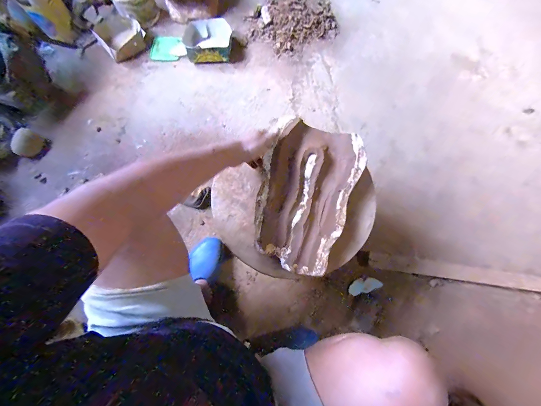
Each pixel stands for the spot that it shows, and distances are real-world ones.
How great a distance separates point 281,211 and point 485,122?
3.292 feet

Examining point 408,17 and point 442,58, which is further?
point 408,17

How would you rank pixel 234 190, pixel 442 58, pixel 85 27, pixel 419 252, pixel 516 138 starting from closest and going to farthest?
pixel 234 190, pixel 419 252, pixel 516 138, pixel 442 58, pixel 85 27

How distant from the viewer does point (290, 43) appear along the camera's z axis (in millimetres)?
1085

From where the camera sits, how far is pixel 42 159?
94.4cm

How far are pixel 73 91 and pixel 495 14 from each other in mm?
2001

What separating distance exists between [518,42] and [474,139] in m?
0.593

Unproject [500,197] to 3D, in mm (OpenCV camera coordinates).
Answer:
(827, -20, 866)

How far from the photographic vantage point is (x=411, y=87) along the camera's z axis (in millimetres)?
986

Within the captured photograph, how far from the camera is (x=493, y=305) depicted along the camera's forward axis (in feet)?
2.403

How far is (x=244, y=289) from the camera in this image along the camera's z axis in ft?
2.650

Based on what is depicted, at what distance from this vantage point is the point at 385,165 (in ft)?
3.023

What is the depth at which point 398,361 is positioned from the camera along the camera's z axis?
14.21 inches

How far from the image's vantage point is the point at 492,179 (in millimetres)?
893

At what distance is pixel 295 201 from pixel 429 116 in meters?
0.808

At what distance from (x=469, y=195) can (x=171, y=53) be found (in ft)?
4.502

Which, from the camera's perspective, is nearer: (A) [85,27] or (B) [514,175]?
(B) [514,175]

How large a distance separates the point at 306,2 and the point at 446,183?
102.7 cm

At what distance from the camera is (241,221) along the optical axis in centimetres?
57.5

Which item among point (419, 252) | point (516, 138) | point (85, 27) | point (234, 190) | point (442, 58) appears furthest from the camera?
point (85, 27)

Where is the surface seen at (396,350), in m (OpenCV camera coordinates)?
(0.194, 0.227, 0.371)

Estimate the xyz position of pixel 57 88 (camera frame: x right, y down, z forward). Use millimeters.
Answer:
(-934, -502, 1057)

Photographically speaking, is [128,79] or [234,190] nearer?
[234,190]
